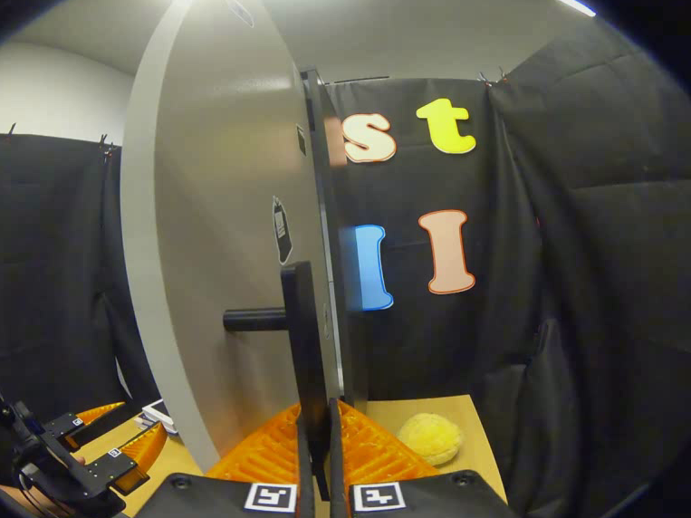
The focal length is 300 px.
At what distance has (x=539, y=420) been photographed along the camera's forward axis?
1.996ft

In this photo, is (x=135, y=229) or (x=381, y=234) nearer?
(x=135, y=229)

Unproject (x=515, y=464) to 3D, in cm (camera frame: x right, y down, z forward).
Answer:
(60.9, 75.2, 60.2)

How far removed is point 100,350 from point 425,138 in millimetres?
1570

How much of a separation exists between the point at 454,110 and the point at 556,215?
1.728ft

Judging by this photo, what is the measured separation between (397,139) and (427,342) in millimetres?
721

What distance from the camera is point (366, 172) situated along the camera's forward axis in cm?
84.4

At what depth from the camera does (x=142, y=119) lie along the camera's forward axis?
0.232 ft

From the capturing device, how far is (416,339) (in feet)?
2.67

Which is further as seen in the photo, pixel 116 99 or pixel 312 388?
pixel 116 99

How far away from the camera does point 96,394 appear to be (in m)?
0.80

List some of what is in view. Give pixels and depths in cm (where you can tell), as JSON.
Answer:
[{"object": "door", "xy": [215, 220]}, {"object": "yellow fuzzy ball", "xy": [431, 438]}, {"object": "table", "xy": [468, 456], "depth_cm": 50.4}]

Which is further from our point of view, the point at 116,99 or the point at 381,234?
the point at 116,99

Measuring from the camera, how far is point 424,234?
2.720ft

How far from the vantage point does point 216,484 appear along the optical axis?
5.0 cm

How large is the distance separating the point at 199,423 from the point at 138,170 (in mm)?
103

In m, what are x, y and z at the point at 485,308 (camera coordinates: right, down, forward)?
(0.433, 0.161, 0.799)

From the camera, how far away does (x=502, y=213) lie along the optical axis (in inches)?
31.54
